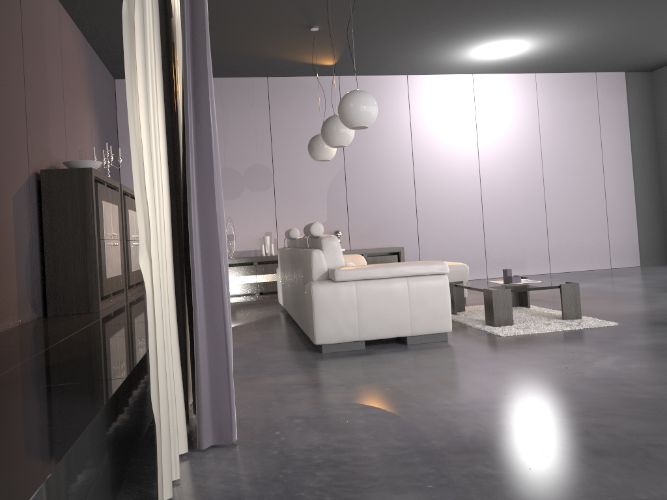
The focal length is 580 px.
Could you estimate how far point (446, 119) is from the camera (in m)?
8.35

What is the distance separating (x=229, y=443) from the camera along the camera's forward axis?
6.83 feet

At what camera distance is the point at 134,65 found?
1.65 metres

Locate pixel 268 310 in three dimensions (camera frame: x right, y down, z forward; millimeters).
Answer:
(-695, 958, 6185)

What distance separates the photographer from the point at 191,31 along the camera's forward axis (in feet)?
6.91

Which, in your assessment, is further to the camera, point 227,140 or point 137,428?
point 227,140

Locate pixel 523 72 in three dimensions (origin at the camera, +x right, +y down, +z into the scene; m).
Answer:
(2.81, -2.21, 8.54)

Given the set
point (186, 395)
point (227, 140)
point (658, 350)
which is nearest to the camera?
point (186, 395)

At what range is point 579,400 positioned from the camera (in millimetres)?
2388

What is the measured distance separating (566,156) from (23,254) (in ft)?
24.4

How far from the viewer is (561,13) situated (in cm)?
624

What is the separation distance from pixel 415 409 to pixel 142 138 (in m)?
1.54

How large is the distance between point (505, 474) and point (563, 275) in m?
7.04

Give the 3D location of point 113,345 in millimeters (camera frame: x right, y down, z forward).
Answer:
(-1027, 579, 2694)

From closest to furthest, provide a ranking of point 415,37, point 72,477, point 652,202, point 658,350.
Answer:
point 72,477
point 658,350
point 415,37
point 652,202

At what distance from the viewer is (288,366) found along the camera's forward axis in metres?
3.37

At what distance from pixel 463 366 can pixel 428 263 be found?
2.88 ft

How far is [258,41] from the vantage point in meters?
6.50

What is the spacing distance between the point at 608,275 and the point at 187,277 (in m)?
6.82

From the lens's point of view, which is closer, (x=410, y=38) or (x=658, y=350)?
(x=658, y=350)

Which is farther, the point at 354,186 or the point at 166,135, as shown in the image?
the point at 354,186

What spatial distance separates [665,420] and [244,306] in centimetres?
522

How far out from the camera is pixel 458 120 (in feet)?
27.5
